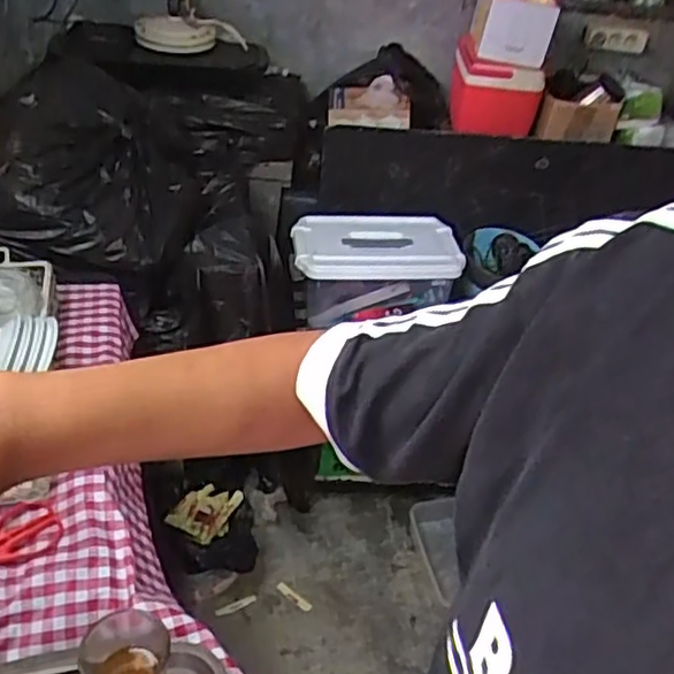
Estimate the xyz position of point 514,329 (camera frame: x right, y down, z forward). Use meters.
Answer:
(0.082, -0.003, 0.332)

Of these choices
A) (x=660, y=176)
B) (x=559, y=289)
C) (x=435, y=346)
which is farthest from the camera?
(x=660, y=176)

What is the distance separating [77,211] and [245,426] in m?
0.86

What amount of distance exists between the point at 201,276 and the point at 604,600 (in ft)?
3.52

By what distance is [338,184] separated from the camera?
1711mm

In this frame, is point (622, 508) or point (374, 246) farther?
point (374, 246)

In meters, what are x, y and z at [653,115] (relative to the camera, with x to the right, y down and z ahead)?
(0.784, -0.548, 1.771)

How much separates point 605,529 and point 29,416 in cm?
25.1

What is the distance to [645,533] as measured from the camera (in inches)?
9.18

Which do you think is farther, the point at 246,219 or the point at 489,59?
the point at 489,59

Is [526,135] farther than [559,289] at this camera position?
Yes

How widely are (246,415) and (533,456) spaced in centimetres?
17.6

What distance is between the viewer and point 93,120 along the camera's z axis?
130.0 cm

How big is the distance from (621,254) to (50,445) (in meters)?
0.27

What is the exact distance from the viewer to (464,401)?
1.202ft

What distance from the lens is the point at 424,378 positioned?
388mm

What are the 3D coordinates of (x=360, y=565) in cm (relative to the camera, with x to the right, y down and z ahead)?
(5.4, 52.6, 164.9)

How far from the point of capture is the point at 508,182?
5.795 ft

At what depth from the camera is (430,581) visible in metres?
1.61

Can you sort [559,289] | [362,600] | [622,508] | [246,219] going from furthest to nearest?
[362,600] → [246,219] → [559,289] → [622,508]

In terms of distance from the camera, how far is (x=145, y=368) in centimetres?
39.8

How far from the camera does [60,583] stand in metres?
0.76

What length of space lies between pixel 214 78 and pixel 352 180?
42.0cm
